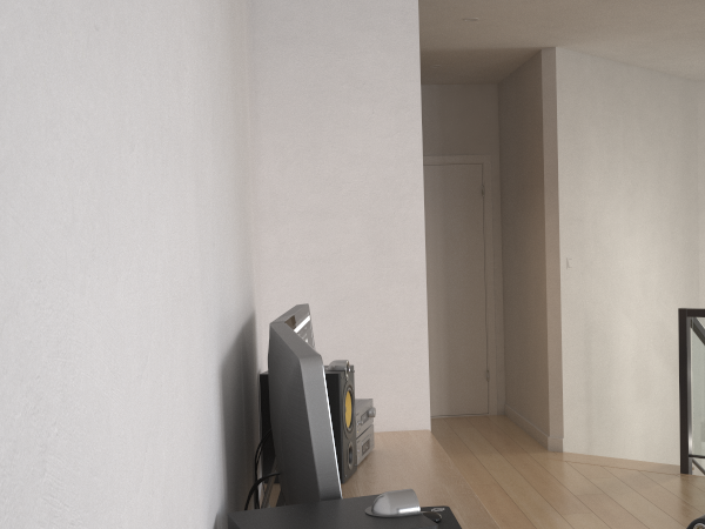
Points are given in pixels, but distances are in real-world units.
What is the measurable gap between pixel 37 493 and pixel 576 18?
5.86 metres

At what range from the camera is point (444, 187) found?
8444mm

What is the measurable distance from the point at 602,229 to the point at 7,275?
7125 mm

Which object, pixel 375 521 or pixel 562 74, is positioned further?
pixel 562 74

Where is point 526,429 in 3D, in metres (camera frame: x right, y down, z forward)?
(1.30, 1.23, 7.63)

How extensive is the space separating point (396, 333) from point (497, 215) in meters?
4.79

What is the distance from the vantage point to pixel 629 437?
25.0 feet

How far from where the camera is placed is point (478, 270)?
8.47 meters

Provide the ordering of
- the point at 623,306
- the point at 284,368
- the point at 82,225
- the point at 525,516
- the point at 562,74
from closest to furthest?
the point at 82,225 → the point at 284,368 → the point at 525,516 → the point at 562,74 → the point at 623,306

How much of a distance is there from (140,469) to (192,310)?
458mm

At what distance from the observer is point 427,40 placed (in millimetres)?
6566

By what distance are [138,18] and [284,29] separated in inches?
116

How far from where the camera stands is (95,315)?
664 mm

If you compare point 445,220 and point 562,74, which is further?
point 445,220

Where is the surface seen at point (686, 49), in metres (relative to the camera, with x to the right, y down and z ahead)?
(2.29, -1.47, 7.07)

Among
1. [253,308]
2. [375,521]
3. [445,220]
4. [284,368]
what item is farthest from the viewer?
[445,220]

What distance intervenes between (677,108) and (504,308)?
211 cm

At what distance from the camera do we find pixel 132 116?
0.85m

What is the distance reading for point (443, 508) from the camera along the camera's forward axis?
2694 mm

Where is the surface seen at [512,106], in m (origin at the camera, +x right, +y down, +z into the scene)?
(1.22, -1.19, 7.89)

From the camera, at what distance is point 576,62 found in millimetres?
7062

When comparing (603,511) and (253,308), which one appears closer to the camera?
(253,308)

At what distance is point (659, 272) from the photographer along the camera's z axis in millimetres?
8015
